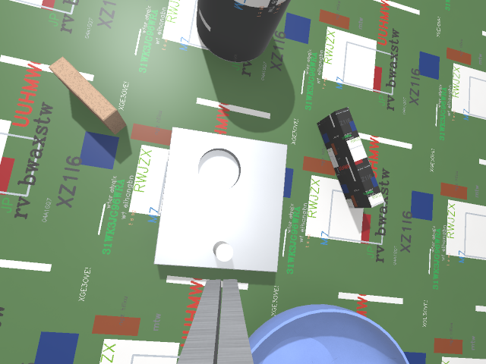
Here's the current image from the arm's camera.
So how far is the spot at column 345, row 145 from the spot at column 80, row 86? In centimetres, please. about 22 cm
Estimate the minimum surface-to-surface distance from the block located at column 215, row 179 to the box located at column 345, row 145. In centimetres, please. about 5 cm
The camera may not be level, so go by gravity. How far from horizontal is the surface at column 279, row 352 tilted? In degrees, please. about 0 deg
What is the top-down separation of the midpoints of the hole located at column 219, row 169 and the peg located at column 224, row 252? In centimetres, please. about 7 cm
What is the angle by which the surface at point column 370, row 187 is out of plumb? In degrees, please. about 89 deg
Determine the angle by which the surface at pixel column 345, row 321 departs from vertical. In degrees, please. about 39 deg
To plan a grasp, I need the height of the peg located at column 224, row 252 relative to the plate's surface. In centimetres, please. about 2 cm
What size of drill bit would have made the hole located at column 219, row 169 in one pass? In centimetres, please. about 4 cm
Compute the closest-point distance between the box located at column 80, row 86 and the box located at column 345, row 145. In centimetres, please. about 18 cm
